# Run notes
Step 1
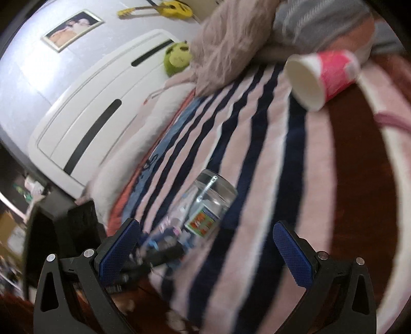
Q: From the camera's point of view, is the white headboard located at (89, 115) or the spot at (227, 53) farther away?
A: white headboard located at (89, 115)
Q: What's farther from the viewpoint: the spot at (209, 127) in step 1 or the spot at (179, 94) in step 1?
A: spot at (179, 94) in step 1
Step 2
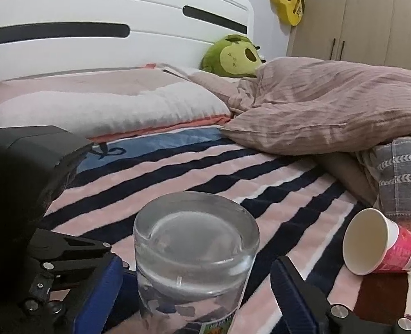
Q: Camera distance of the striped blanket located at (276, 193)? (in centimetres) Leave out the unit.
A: 41.0
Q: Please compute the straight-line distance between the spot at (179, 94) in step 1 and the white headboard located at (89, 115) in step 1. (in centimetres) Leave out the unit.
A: 56.3
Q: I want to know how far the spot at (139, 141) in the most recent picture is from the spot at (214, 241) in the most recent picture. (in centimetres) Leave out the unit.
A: 42.4
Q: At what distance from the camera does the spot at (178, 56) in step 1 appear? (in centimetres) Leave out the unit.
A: 89.8
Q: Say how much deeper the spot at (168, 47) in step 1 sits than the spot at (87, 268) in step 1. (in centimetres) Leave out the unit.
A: 93.9
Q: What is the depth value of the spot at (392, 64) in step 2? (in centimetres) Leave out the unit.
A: 143.8
